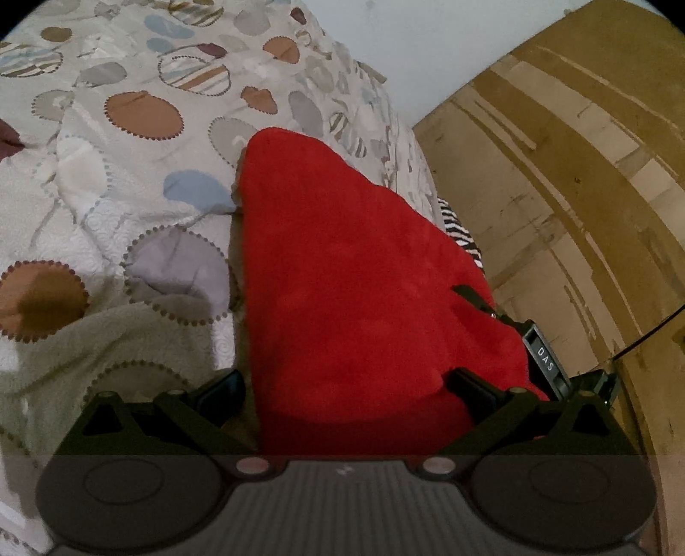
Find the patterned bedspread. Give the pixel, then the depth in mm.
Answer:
(107,171), 122 mm

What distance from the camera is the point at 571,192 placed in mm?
731

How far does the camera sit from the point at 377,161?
0.446m

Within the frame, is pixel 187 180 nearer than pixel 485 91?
Yes

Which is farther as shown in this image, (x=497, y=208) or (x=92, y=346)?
(x=497, y=208)

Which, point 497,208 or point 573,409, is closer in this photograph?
point 573,409

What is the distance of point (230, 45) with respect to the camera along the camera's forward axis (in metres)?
0.279

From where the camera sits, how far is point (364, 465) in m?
0.059

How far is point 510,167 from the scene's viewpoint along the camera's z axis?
0.915 meters

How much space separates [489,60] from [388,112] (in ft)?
3.587

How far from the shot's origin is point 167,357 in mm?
118

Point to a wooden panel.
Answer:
(557, 193)

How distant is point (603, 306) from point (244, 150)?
0.827m

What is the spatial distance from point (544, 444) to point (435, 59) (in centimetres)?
154.5

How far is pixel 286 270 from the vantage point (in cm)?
15.0

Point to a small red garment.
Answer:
(343, 291)

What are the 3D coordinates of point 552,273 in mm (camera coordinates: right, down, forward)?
(562, -63, 732)

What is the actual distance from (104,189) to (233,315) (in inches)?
3.82

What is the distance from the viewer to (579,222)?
696mm

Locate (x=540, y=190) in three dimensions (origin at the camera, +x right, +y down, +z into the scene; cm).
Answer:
(60.5, -33.0, 81.3)
